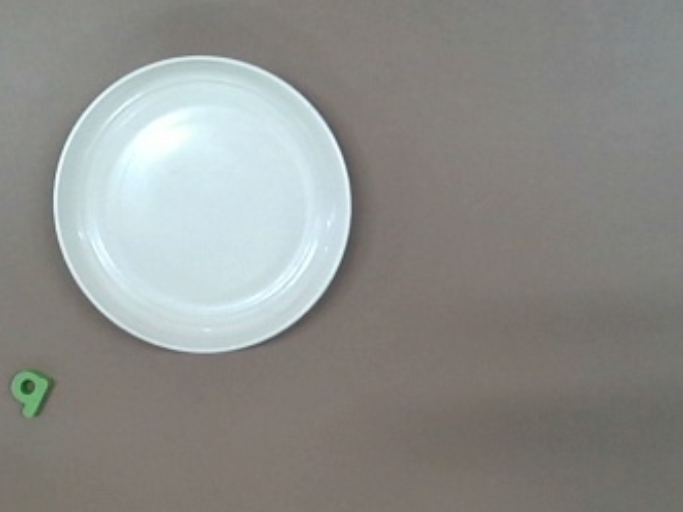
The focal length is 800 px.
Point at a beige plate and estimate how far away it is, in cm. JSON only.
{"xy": [200, 202], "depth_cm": 55.2}
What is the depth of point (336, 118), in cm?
54.7
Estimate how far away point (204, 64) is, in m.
0.52
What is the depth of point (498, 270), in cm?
56.4
